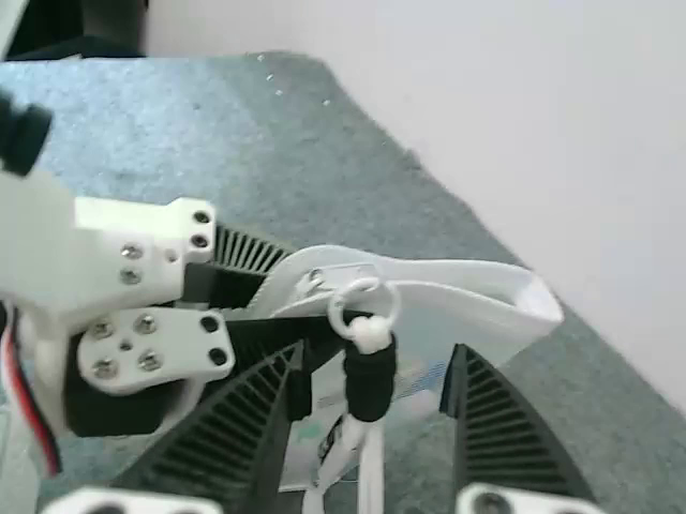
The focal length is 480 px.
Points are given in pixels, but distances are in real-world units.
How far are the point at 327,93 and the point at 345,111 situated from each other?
0.04 meters

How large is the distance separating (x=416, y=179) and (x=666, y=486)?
40.0 cm

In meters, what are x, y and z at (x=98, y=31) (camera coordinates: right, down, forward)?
(-0.600, -0.531, 1.136)

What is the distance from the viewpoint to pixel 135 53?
1195 mm

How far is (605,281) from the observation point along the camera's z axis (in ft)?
1.62

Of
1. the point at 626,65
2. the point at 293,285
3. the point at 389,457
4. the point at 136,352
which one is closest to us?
the point at 136,352

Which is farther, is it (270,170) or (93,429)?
(270,170)

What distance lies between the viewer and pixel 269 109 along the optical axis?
62.1 centimetres

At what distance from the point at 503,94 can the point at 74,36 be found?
3.343 feet

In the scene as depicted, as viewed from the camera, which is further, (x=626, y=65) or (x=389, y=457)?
(x=626, y=65)

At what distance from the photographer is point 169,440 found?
0.299 ft

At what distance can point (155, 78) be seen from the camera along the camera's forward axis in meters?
0.60

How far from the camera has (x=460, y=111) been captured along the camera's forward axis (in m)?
0.57

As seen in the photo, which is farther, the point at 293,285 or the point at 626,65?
the point at 626,65

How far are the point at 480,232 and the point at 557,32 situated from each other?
218 millimetres

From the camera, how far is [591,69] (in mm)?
452

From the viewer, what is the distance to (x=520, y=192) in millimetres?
540

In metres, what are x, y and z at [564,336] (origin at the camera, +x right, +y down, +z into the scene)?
(0.212, 0.080, 0.489)

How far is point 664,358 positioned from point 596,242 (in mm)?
127

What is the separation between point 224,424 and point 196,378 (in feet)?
0.20

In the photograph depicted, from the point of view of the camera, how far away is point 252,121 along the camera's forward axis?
59.4 centimetres

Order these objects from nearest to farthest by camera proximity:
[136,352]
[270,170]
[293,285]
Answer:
[136,352] → [293,285] → [270,170]

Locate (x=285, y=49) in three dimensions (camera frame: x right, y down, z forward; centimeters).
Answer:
(-11.1, -34.1, 79.5)
